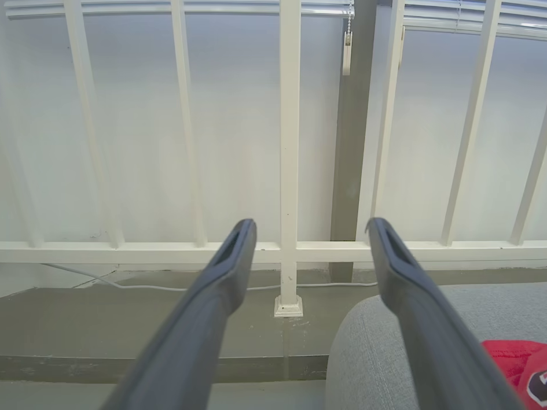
Measured from the camera, the grey seat @ (539, 303) is 0.32 m away.
Of the pair the point at (448, 188) and the white railing @ (287, 142), the one farther out is the point at (448, 188).
In this image, the depth of the point at (93, 255) is roughly 0.70 m.
From the camera's viewpoint, the farther of the point at (187, 208) and the point at (113, 233) is the point at (187, 208).
